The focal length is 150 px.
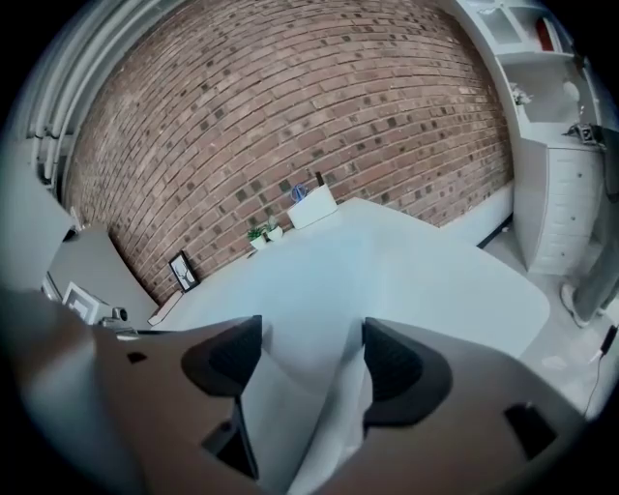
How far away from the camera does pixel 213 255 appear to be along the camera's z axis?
2.212 feet

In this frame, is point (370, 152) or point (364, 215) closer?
point (364, 215)

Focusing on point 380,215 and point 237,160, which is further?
point 237,160

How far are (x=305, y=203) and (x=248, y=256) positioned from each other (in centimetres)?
33.3

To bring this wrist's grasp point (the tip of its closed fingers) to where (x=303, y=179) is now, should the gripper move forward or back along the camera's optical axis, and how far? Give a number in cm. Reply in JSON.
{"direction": "forward", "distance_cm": 46.0}

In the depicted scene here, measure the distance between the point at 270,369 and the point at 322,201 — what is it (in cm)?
49.4

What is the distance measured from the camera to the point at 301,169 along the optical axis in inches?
21.64

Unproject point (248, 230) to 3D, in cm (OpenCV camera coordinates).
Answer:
(-29.2, -7.8, 63.8)

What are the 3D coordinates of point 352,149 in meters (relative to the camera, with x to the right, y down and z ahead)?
(0.168, -0.406, 0.527)

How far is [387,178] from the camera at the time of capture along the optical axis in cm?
58.3

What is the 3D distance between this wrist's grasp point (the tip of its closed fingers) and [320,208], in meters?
0.46

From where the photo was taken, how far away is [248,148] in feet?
1.62

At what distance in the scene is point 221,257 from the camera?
0.68 metres

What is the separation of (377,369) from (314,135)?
0.67m

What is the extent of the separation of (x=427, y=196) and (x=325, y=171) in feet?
1.84

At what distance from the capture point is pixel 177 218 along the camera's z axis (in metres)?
0.58

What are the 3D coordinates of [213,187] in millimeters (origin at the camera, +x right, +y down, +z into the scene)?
(-430, -264, 542)

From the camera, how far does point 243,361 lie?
0.07 metres

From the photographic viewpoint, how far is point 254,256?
54.5 cm

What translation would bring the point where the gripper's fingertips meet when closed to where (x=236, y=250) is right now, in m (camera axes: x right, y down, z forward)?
(-0.363, -0.036, 0.567)

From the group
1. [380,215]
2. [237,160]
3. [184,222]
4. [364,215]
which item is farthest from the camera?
[184,222]

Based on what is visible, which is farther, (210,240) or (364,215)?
(210,240)

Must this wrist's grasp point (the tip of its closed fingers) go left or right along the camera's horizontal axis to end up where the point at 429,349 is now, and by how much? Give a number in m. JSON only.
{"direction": "right", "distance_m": 0.052}

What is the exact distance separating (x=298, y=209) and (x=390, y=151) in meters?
0.49

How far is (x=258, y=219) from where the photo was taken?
2.039 feet

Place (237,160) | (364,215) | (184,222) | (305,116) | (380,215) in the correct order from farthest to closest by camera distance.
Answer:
(184,222) → (237,160) → (305,116) → (364,215) → (380,215)

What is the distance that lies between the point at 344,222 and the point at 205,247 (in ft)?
2.26
